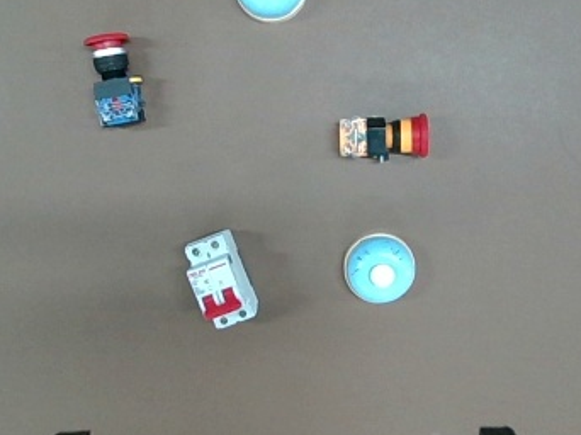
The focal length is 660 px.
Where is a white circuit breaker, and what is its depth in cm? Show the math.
Position in the image: (216, 274)
Edge pixels: (203, 239), (235, 321)
Span in the image = √((235 − 203)² + (321 − 239)²) = 88 px
Physical span ≈ 7.5 cm
Distance = focal length × physical span ÷ span in the image = 660 × 7.5 ÷ 88 = 56.2 cm
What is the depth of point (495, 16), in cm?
57.8
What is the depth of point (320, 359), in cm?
61.2
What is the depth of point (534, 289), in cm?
60.4
